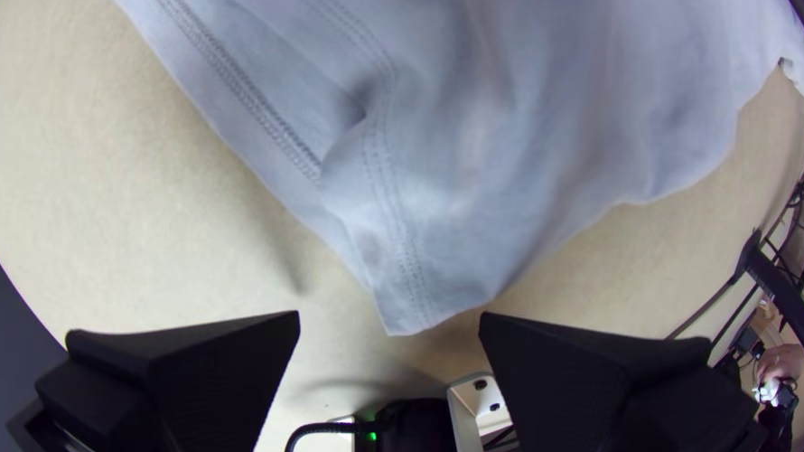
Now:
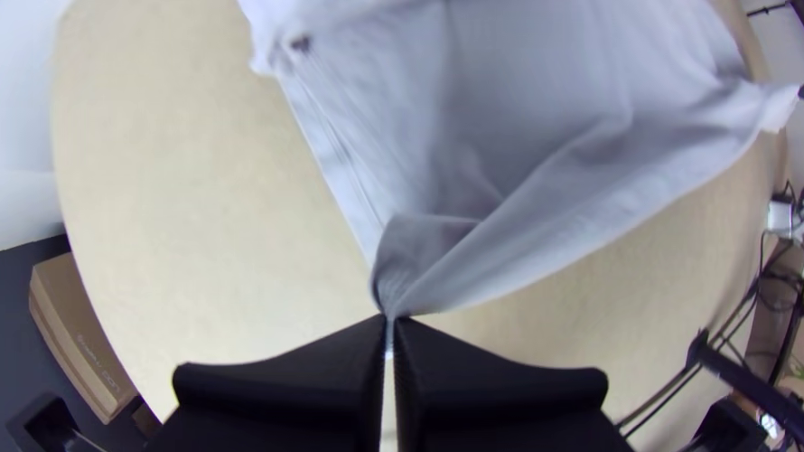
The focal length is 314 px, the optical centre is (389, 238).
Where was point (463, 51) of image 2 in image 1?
out of view
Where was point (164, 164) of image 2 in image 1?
out of view
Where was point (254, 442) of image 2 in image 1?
on the gripper
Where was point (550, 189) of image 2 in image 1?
out of view
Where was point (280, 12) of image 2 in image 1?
out of view
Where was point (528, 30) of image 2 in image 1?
out of view
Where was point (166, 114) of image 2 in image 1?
out of view
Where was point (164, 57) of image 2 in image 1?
out of view
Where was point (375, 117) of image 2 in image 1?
out of view
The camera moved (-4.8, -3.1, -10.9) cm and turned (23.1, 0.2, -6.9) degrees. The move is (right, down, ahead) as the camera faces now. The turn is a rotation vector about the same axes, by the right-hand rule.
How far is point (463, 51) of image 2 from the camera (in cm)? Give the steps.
Match in image 1: out of view, so can't triangulate
Estimated depth ≈ 17.3 cm
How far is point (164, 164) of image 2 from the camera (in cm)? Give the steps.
Match in image 1: out of view, so can't triangulate
Estimated depth ≈ 18.2 cm
